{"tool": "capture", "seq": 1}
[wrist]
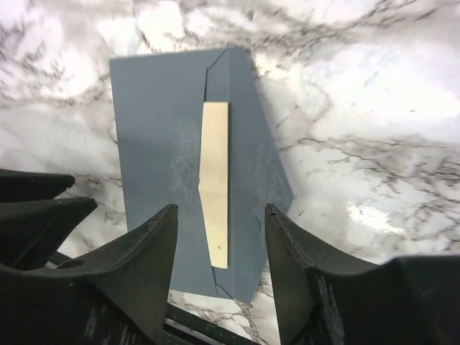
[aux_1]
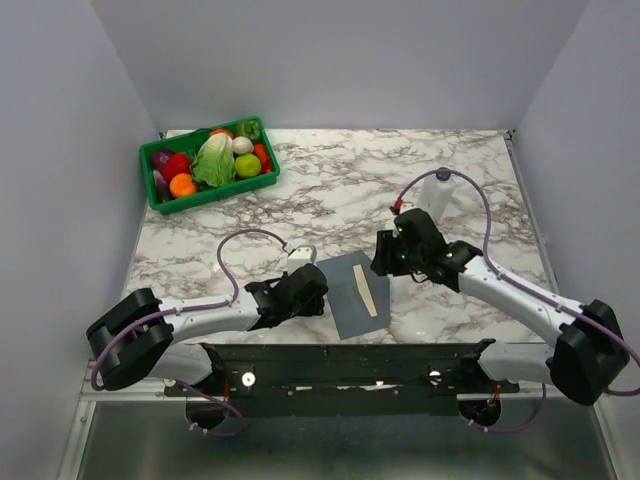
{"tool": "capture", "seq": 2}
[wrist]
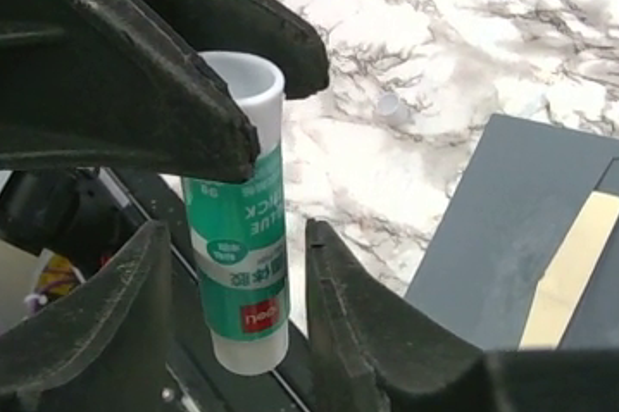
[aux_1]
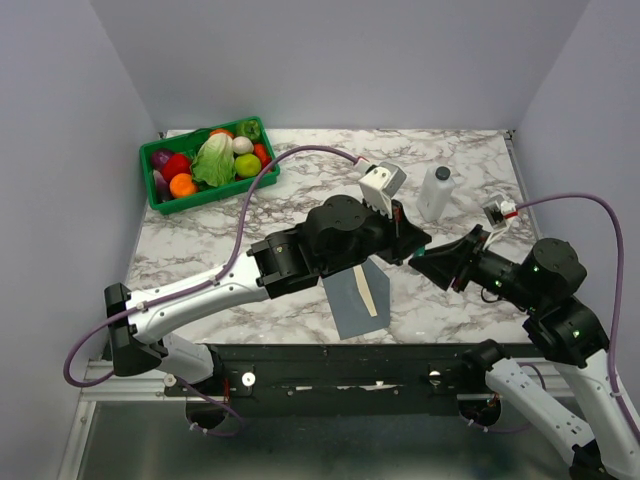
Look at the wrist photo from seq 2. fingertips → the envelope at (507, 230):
35.4 centimetres
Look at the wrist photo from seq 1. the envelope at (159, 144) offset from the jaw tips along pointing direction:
10.1 centimetres
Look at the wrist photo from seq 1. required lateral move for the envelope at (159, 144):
left
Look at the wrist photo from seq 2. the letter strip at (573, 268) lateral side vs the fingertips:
right
